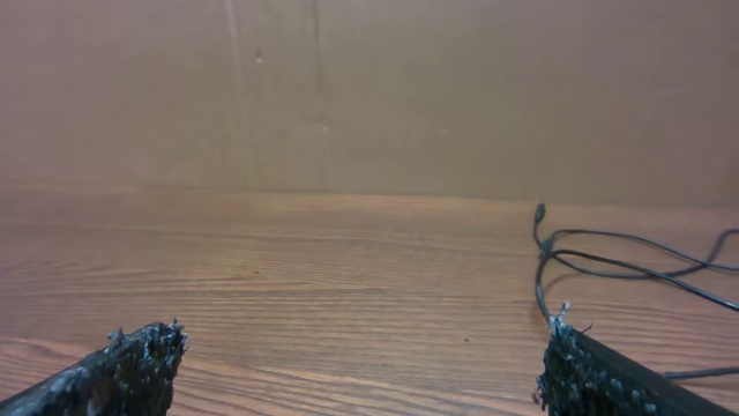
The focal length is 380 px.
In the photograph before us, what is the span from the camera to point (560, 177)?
22.88 inches

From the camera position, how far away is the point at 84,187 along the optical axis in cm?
71.7

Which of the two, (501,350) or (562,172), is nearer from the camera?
(501,350)

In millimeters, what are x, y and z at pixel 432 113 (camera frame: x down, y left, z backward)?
(-142, -102, -576)

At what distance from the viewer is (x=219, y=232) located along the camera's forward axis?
21.21 inches

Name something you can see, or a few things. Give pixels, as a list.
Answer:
- cables (631, 269)

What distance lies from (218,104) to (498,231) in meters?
0.490

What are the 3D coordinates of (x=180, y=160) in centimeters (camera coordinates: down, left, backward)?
(-8.5, 34.1, -68.5)

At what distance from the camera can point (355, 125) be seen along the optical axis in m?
0.604

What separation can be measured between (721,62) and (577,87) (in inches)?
6.64

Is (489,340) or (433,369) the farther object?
(489,340)

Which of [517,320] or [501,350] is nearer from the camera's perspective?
[501,350]

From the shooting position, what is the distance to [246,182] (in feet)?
2.231

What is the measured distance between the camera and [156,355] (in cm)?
8.5

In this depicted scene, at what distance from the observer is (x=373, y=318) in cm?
36.8

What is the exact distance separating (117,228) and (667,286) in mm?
719

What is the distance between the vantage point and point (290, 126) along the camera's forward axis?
0.624 m

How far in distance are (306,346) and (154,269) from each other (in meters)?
0.243
